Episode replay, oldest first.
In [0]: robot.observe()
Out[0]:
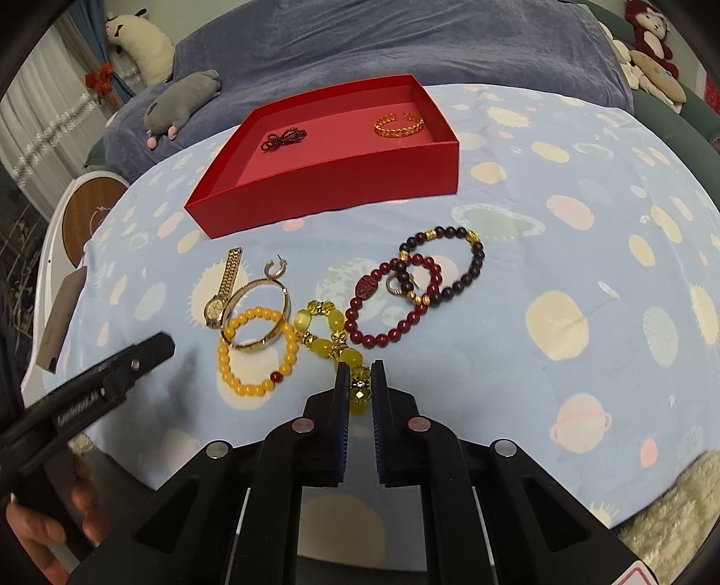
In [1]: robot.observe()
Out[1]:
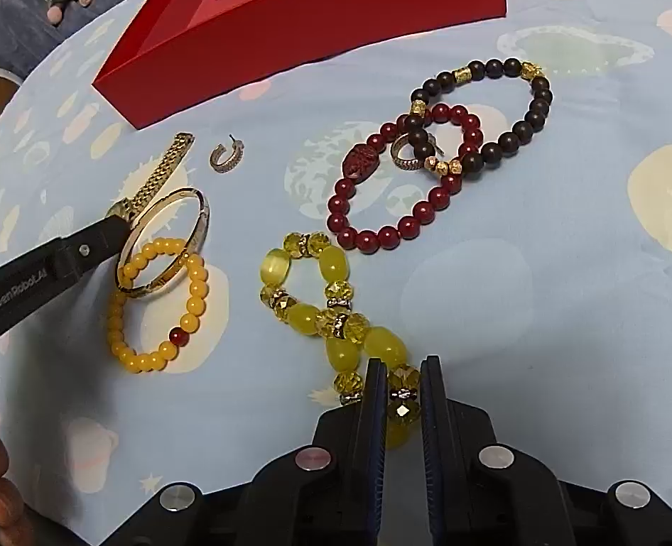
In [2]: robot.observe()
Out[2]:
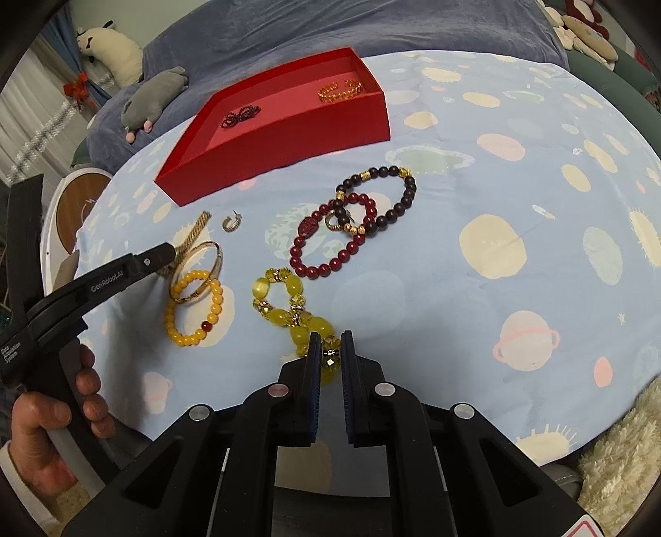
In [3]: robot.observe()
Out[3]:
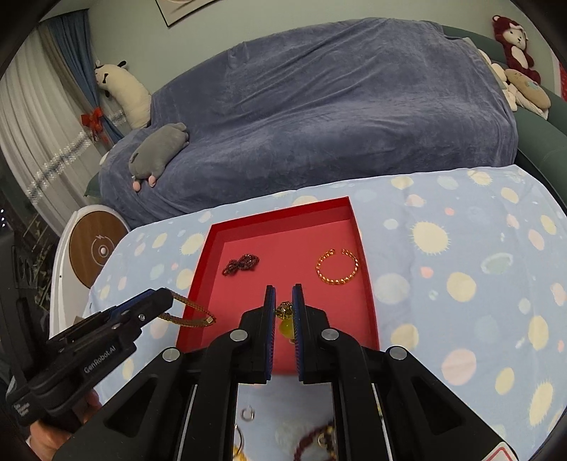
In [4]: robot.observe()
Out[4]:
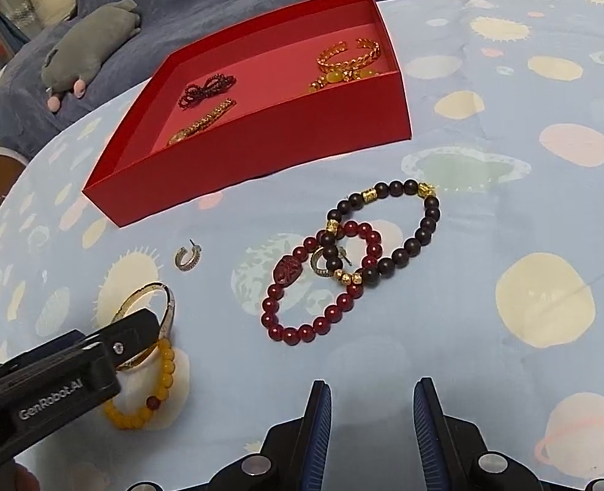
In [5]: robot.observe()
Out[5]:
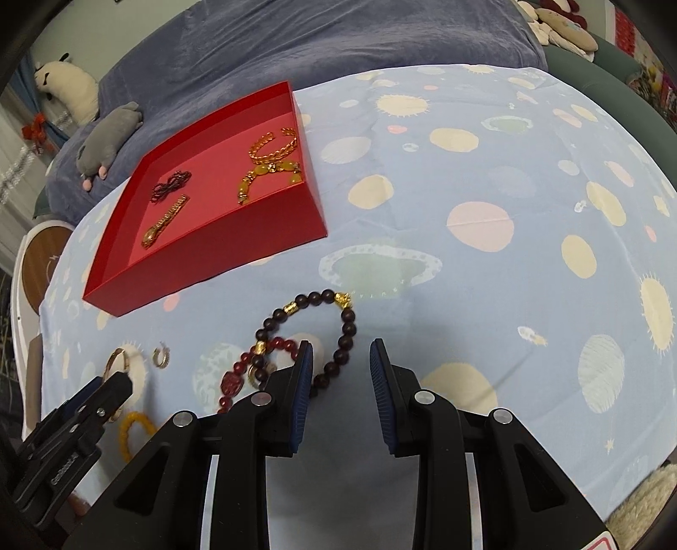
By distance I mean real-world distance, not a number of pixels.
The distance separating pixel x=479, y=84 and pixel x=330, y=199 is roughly 0.310 m.
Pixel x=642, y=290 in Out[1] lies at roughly 0.112 m from the camera.
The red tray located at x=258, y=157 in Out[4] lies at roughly 0.243 m from the camera.
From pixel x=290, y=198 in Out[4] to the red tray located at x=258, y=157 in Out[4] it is 0.038 m.
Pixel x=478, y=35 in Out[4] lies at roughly 0.296 m from the camera.
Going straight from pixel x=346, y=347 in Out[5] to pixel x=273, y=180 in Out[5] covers 0.167 m.
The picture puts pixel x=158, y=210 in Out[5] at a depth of 0.265 m.
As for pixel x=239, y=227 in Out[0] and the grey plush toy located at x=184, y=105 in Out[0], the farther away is the grey plush toy located at x=184, y=105 in Out[0].
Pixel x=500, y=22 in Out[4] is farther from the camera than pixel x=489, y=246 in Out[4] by 0.143 m.
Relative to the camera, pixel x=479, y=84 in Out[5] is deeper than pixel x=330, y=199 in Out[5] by 0.060 m.
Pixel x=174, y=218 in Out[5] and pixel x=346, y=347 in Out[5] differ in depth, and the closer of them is pixel x=346, y=347 in Out[5].
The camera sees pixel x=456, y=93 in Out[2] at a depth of 0.225 m.
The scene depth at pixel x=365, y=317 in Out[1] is 0.145 m.
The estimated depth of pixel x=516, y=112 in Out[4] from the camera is 0.215 m.
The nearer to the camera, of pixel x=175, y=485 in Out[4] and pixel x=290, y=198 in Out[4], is pixel x=175, y=485 in Out[4].
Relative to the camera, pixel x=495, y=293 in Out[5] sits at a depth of 0.132 m.
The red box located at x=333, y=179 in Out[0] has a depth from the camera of 0.198 m.
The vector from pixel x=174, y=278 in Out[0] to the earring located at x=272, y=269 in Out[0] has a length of 0.124 m.
